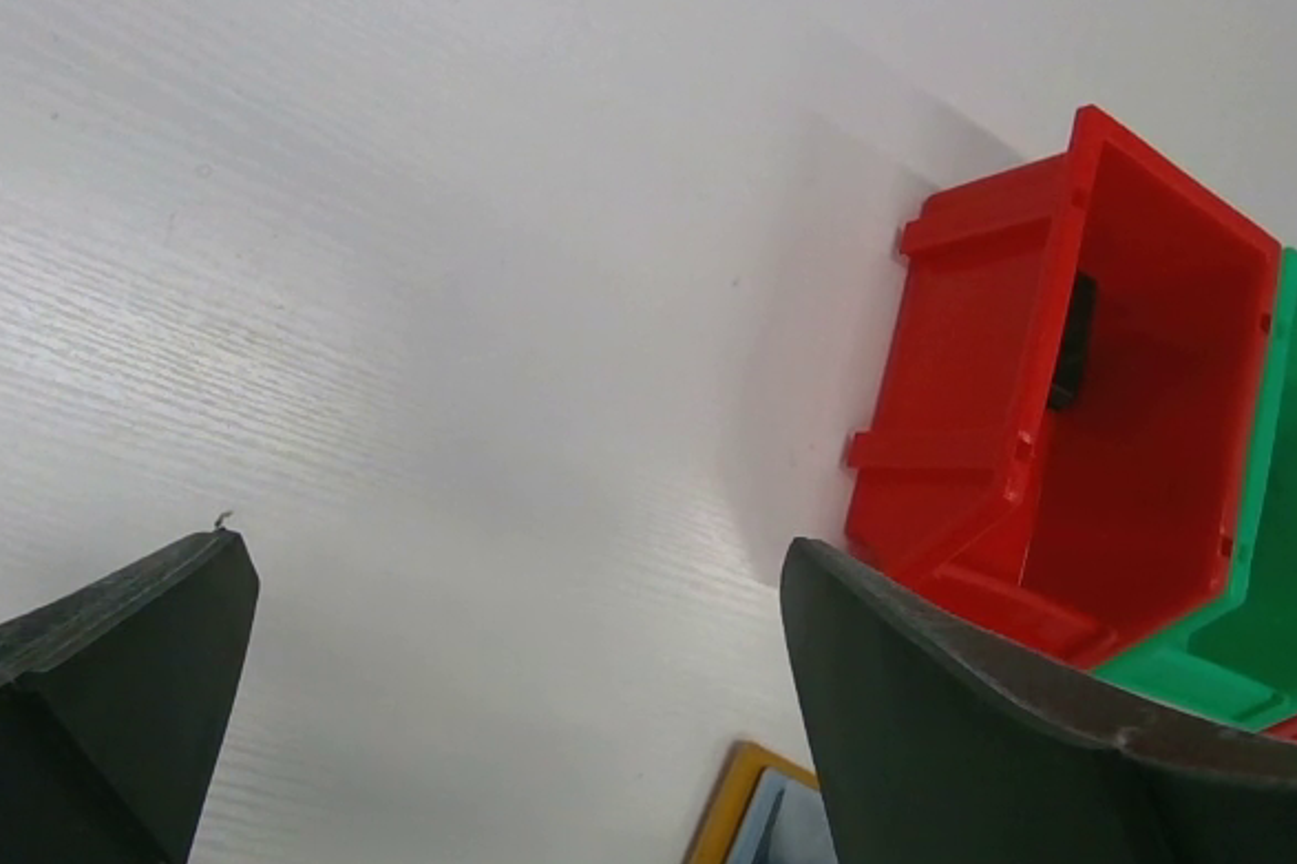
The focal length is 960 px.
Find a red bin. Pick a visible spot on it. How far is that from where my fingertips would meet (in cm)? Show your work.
Where the fingertips would meet: at (513, 553), depth ≈ 14.9 cm
Red bin: at (995, 418), depth ≈ 31.6 cm
Forward = object depth - fingertip depth = 31.6 - 14.9 = 16.7 cm
Right of the fingertips ≈ 15.4 cm
Down from the fingertips ≈ -2.6 cm
Total distance = √(forward² + right² + down²) = √(16.7² + 15.4² + (-2.6)²) = 22.9 cm
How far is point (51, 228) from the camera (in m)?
0.257
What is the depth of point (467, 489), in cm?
30.6
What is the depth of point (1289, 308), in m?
0.363
